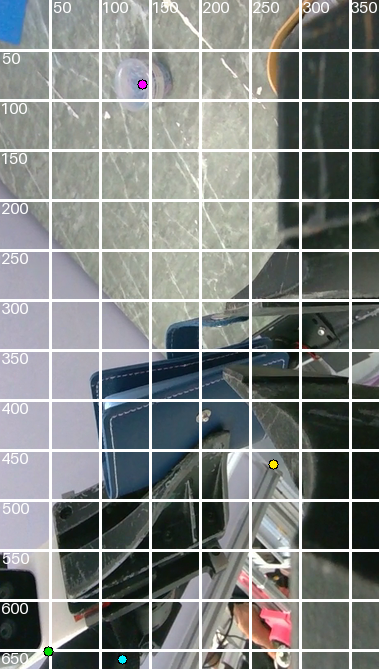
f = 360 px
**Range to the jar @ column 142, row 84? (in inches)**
17.9 inches

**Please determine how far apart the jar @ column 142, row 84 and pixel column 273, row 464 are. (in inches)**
30.2 inches

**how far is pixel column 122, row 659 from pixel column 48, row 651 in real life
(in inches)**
2.7 inches

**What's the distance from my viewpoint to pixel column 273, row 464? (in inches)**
32.2 inches

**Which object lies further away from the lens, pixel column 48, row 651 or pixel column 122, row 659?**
pixel column 122, row 659

